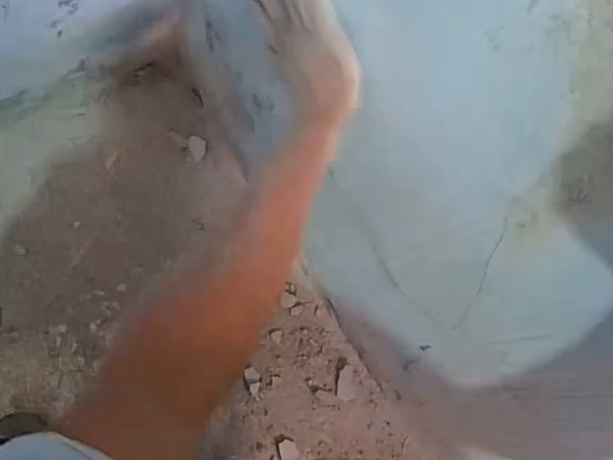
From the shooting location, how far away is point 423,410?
668mm

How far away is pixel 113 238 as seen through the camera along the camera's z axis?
27.40 inches

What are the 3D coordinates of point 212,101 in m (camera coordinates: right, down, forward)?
(-0.138, -0.180, 0.713)

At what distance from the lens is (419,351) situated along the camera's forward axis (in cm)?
58.9

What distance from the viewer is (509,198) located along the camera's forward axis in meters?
0.35

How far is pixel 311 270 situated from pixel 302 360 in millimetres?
133

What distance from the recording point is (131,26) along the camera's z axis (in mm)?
631

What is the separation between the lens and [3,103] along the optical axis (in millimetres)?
629

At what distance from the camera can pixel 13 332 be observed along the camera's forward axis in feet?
1.98

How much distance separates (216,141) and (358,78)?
0.38m

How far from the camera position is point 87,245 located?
685 mm

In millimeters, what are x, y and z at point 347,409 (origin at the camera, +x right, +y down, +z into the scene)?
(53, 268, 732)

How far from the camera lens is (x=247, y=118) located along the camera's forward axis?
0.65 meters

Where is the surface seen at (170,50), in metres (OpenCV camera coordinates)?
(-0.210, -0.259, 0.717)
